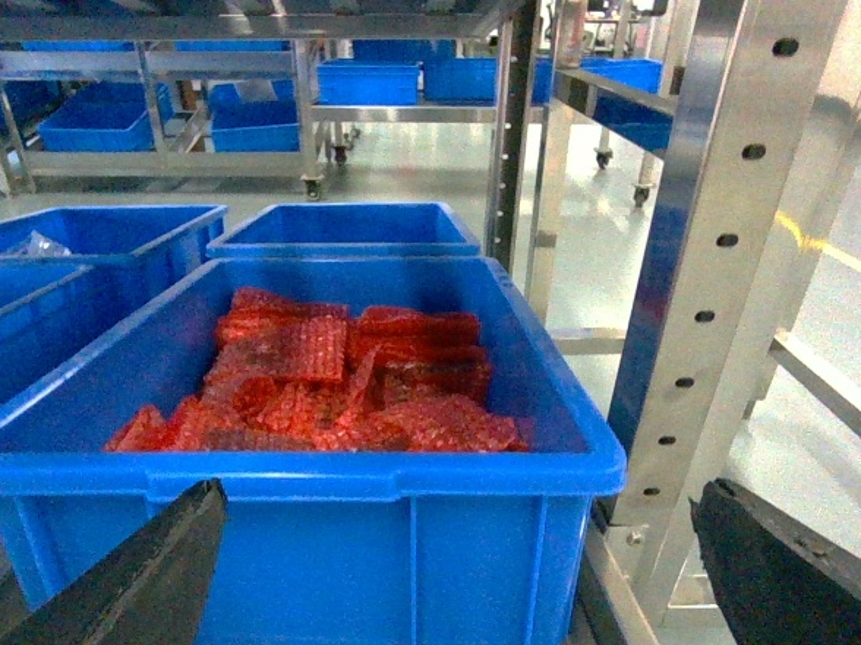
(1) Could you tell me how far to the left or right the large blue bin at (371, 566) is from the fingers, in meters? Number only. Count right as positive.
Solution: -0.028
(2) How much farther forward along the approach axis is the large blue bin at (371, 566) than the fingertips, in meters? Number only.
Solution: 0.138
